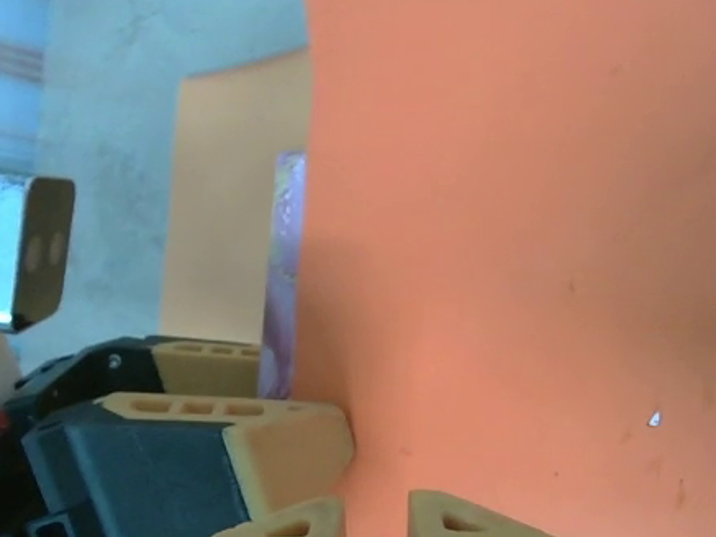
Query: Can you tell me whether point (x=280, y=282) or point (x=690, y=61) is closer to the camera?
Result: point (x=690, y=61)
Query: Out of point (x=71, y=518) and point (x=45, y=241), which one is the farther away?
Result: point (x=45, y=241)
Query: Check which of point (x=202, y=365) and point (x=651, y=383) is farther from the camera.
Result: point (x=202, y=365)
Query: How far does point (x=71, y=518) sit from point (x=45, y=241), in metres? A rough figure will do. Digits only.
Result: 0.07
Query: How far back from the lens is point (x=7, y=447), in metres? A rough figure will do. Digits only.
Result: 0.16
Query: Kindly provide the distance between point (x=651, y=383) and point (x=7, y=447). Use metres. A rough figure will do. Digits only.
Result: 0.15
